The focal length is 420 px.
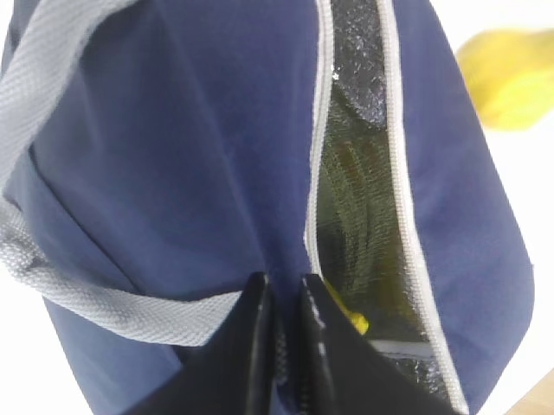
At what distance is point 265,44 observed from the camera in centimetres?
12.8

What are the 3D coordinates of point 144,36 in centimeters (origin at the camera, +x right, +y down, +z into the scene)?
(-4.0, -4.8, 13.0)

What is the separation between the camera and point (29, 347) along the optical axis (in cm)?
27.9

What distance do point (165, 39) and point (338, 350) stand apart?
101mm

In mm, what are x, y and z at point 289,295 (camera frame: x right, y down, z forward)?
(3, 27, 112)

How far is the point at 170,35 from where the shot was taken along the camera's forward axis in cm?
12.8

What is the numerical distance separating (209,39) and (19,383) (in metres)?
0.266

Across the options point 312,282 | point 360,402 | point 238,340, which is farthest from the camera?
point 312,282

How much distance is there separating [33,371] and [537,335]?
0.460m

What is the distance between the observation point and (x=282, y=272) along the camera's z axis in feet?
0.387

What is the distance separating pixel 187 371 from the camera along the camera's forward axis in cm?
7.3

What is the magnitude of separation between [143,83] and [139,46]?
0.44 inches

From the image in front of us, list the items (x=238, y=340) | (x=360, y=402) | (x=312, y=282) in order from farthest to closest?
(x=312, y=282) > (x=238, y=340) > (x=360, y=402)

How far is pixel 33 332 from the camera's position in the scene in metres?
0.281

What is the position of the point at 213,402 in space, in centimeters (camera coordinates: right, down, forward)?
(-0.9, 3.0, 6.2)

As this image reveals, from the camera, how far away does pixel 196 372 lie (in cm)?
7.2

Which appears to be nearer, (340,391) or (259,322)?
(340,391)

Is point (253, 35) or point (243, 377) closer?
point (243, 377)

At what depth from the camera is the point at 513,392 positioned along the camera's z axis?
1.392 ft

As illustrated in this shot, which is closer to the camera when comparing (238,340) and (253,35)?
(238,340)

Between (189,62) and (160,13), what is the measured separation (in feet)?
0.053

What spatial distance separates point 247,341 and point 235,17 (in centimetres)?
9.3

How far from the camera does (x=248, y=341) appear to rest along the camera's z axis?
0.269 ft

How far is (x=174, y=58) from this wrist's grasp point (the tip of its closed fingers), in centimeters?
8.0

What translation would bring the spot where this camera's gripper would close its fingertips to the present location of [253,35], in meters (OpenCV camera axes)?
(-0.009, -0.079, 0.007)
